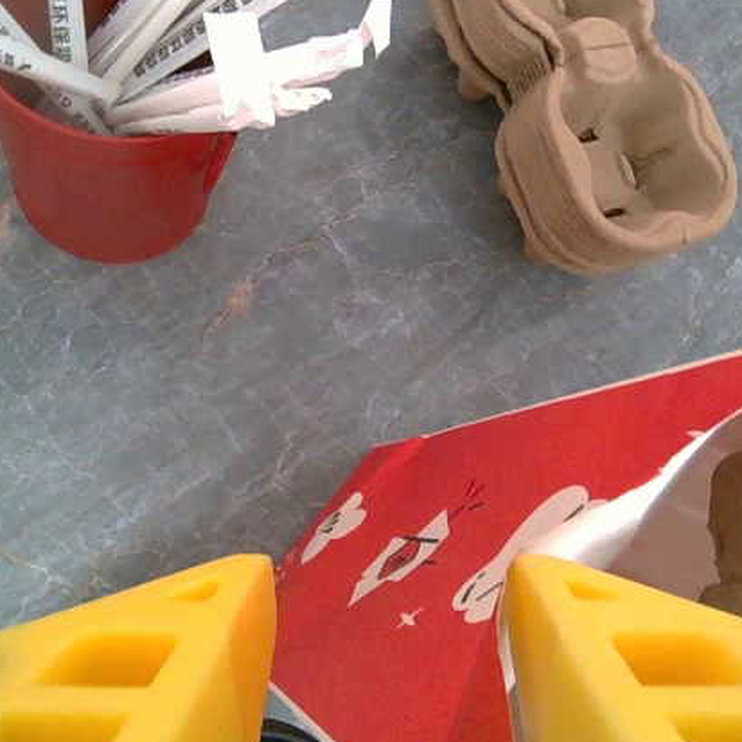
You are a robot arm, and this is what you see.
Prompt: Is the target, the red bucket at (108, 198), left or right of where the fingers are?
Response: left

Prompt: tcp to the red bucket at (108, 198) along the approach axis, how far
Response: approx. 0.197 m

